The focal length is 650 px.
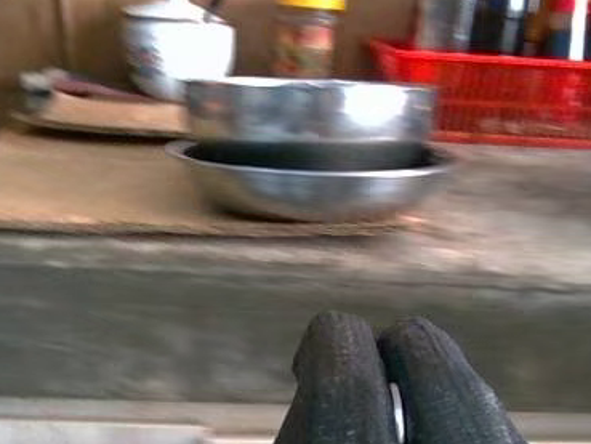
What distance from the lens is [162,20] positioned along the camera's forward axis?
0.675 m

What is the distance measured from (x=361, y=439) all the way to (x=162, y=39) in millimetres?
662

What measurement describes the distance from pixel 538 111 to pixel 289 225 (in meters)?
0.386

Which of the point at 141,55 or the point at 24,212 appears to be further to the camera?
the point at 141,55

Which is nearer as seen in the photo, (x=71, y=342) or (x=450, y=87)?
(x=71, y=342)

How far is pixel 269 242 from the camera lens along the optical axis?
1.068 feet

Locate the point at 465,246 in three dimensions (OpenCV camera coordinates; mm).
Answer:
(90, 13, 342)

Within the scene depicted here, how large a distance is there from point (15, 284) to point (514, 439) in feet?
0.911

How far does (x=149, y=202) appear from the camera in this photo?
35.8 cm

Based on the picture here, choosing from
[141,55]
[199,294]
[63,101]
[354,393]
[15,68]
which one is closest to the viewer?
[354,393]

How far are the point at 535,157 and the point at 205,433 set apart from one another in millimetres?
393

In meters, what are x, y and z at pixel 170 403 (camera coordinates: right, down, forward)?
(-0.063, 0.091, 0.323)

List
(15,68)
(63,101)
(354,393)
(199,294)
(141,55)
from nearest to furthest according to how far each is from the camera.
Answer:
1. (354,393)
2. (199,294)
3. (63,101)
4. (141,55)
5. (15,68)

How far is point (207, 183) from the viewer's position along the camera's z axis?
1.068ft

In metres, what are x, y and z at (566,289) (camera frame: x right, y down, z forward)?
(0.128, 0.032, 0.303)

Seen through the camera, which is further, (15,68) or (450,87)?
(15,68)

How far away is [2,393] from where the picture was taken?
32.1cm

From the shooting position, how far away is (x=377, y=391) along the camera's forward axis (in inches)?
2.87

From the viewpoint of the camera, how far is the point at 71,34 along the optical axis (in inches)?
31.17

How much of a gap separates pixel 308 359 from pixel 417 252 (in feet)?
0.834

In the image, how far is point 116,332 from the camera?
30.8cm

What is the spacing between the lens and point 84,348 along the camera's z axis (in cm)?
31.1

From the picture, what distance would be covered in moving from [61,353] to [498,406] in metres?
0.279
